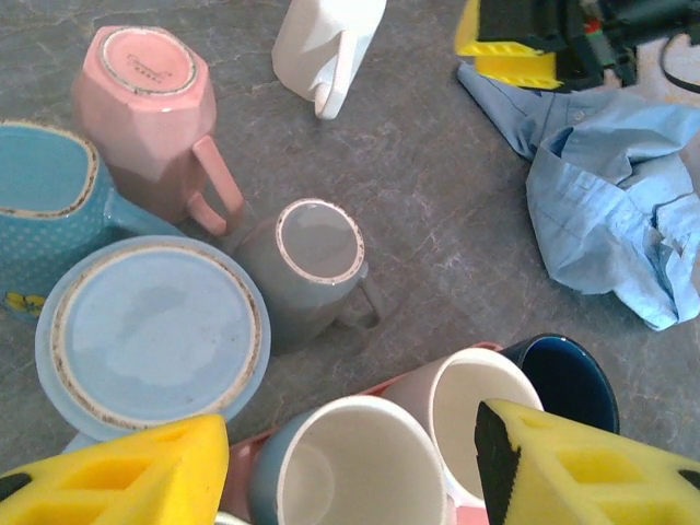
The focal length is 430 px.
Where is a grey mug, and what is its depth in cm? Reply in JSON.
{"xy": [302, 256], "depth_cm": 22.7}
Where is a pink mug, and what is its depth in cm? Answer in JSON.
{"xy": [144, 104], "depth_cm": 21.6}
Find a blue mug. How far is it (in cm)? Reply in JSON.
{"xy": [63, 210], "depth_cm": 18.4}
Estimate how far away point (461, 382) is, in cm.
26.2
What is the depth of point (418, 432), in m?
0.21
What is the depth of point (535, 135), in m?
0.53
